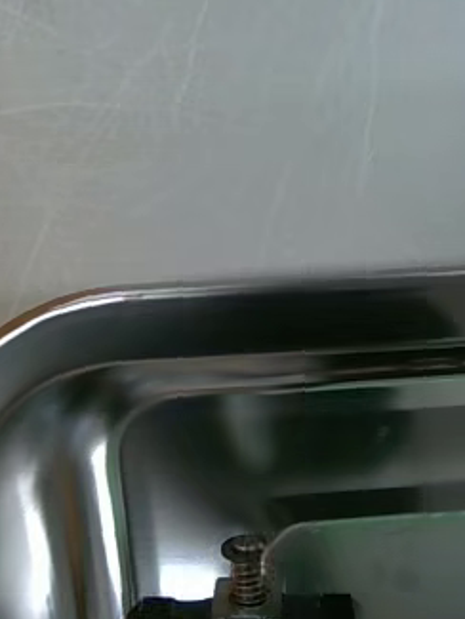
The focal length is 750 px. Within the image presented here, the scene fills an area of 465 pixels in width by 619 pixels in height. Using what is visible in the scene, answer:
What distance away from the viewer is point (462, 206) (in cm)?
14.1

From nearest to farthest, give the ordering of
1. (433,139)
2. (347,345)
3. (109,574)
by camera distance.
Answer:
1. (347,345)
2. (433,139)
3. (109,574)

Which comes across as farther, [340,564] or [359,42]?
[340,564]

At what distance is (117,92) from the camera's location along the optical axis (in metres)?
0.14

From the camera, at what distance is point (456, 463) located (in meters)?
0.15

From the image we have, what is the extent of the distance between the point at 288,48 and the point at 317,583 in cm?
11.0

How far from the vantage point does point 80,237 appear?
0.14 meters

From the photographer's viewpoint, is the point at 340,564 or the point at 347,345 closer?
the point at 347,345

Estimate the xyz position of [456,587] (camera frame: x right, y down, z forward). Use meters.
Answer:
(0.048, 0.060, 0.162)

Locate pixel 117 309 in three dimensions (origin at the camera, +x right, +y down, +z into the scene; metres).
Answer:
(-0.017, 0.000, 0.115)

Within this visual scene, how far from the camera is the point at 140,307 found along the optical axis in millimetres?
115

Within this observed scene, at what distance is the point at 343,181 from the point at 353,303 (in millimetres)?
36

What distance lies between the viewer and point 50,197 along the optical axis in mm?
143

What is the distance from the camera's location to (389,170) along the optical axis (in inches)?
5.51

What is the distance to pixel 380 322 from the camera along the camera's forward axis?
11.5 centimetres

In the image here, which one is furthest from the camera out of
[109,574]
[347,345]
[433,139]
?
[109,574]

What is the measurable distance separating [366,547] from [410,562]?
1.0 centimetres

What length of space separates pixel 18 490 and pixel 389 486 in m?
0.07

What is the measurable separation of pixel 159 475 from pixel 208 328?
0.170 feet

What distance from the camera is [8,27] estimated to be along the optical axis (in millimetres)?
135

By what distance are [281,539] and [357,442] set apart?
2.7 cm

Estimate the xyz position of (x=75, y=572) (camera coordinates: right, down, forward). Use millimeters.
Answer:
(-31, 53, 154)

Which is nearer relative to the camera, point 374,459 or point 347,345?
point 347,345
